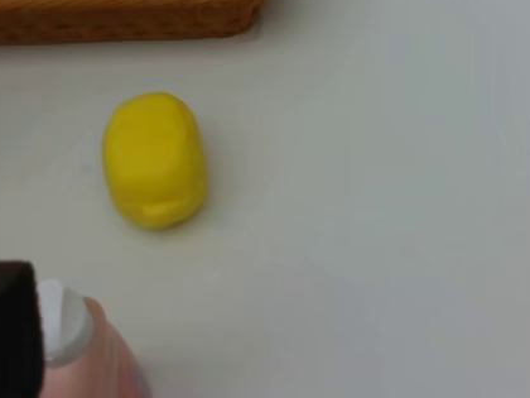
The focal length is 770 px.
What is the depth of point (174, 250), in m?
0.44
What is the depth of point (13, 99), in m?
0.53
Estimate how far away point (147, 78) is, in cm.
52.9
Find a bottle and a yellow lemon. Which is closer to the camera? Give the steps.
Bottle: pixel (91, 363), depth: about 30.4 cm
Yellow lemon: pixel (153, 158), depth: about 41.1 cm
Depths: 30.4 < 41.1
Closer: bottle
